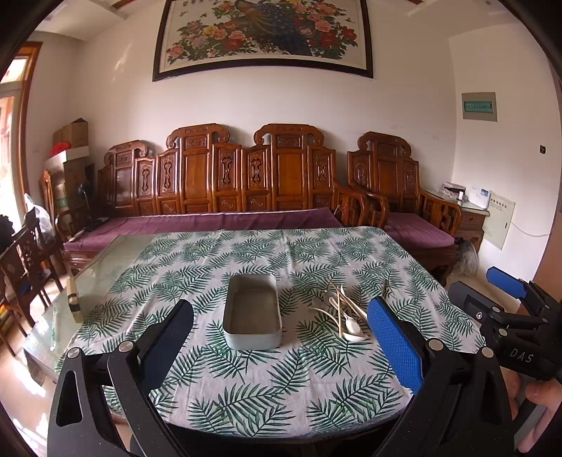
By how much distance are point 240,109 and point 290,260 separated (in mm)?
1283

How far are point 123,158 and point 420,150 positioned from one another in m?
2.64

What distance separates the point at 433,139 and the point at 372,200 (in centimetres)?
118.9

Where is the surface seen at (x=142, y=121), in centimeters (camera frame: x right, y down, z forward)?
(-115.4, -98.6, 133.0)

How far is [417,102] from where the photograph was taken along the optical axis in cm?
137.3

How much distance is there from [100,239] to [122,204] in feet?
1.70

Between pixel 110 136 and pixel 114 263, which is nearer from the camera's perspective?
pixel 114 263

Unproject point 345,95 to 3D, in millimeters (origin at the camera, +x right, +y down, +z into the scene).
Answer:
(506, -1130, 1376)

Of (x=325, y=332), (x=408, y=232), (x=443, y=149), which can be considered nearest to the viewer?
(x=325, y=332)

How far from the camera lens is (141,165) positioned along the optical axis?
56.71 inches

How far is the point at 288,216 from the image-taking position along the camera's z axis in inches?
56.99

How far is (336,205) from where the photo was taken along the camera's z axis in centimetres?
151.6

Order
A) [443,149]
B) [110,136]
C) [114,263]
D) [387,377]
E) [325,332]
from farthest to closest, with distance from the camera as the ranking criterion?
[443,149] > [110,136] > [114,263] > [325,332] > [387,377]

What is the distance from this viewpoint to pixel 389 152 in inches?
59.73

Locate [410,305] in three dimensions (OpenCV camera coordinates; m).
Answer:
(0.366, 0.187, 0.512)

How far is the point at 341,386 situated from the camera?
0.32 meters

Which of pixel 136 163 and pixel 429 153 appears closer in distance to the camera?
pixel 136 163

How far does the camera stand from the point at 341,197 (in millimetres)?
1401

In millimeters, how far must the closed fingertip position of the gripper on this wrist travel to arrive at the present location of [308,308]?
426

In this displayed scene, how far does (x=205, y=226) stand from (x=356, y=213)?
910 millimetres

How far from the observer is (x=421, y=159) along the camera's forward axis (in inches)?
62.29

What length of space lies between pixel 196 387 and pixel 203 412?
0.06 meters

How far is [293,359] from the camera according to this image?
38.8 centimetres

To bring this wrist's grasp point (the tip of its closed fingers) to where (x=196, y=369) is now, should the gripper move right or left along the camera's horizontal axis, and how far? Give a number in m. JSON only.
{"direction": "left", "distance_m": 0.167}

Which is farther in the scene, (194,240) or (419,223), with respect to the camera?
(419,223)

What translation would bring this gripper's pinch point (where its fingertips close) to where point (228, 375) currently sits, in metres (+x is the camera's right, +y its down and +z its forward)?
(-0.101, 0.226, 0.216)

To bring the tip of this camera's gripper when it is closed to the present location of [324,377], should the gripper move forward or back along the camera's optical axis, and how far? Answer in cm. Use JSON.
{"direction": "forward", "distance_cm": 21.5}
